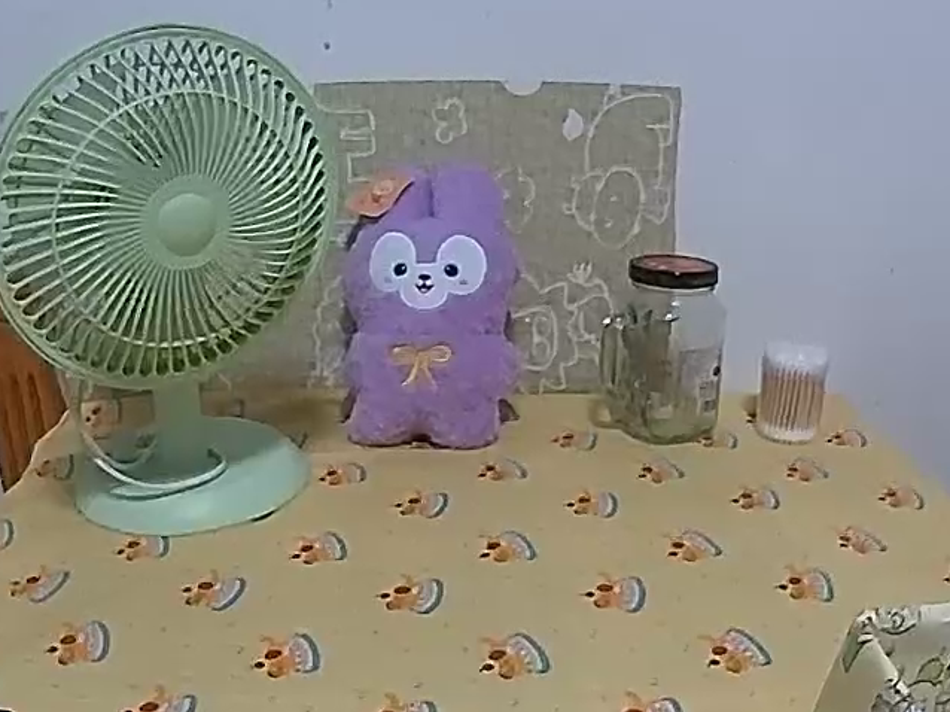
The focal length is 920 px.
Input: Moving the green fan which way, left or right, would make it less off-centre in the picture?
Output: right
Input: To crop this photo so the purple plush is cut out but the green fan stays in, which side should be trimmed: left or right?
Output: right
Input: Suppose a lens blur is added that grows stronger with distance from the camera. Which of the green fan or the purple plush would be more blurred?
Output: the purple plush
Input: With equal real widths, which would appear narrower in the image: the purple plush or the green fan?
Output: the purple plush
